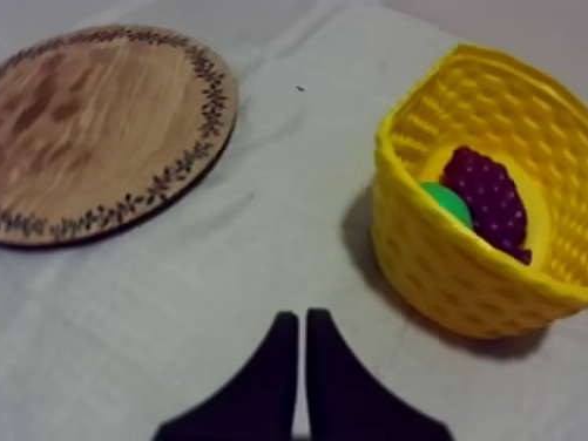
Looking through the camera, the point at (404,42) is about 51.2 cm away.
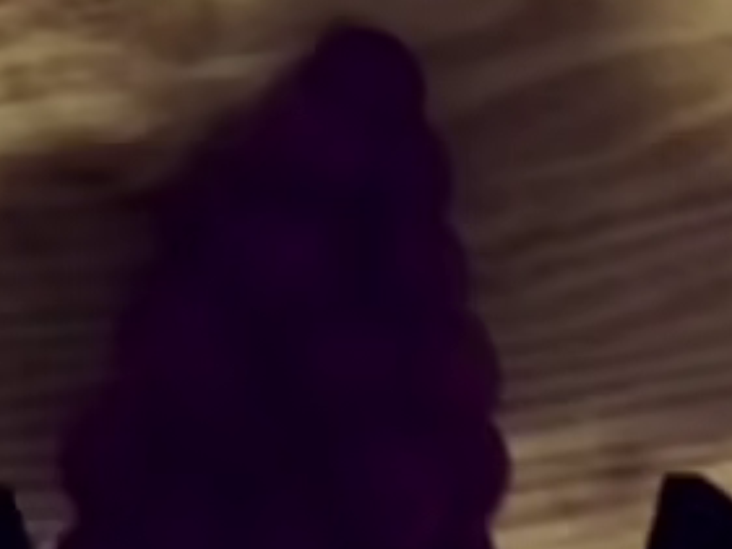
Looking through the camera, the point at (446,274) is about 13.3 cm away.
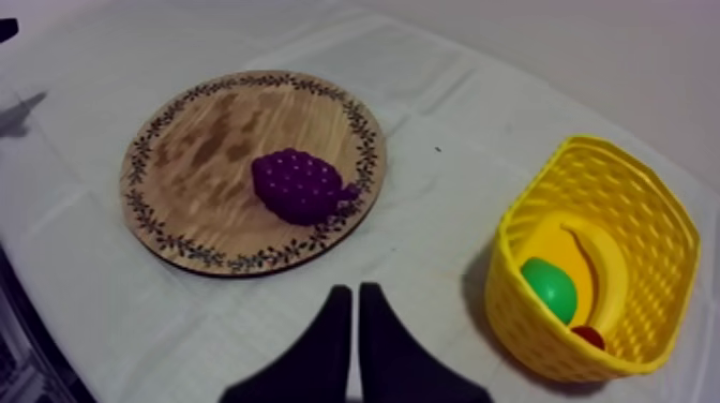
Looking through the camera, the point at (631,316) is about 33.7 cm away.
